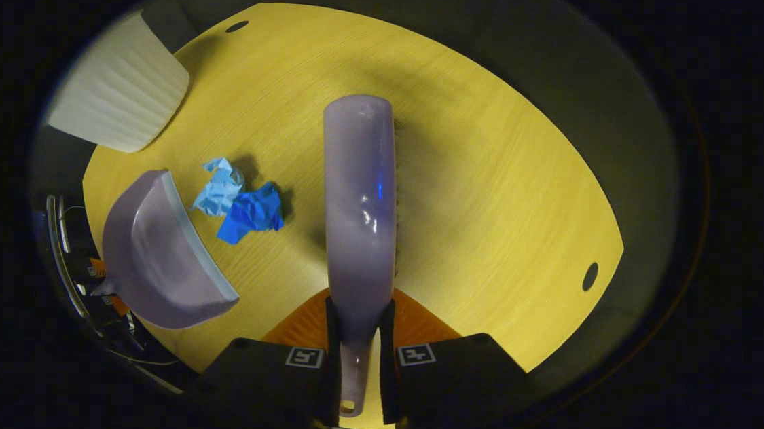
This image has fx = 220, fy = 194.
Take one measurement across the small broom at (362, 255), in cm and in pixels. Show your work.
Physical size ≈ 3.4 cm
Edge pixels: (327, 256), (394, 255)
Size in the image = sqrt((394 - 327)^2 + (256 - 255)^2) = 67 px
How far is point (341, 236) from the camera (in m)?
0.102
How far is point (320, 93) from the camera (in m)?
0.217
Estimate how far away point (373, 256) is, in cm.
10.1
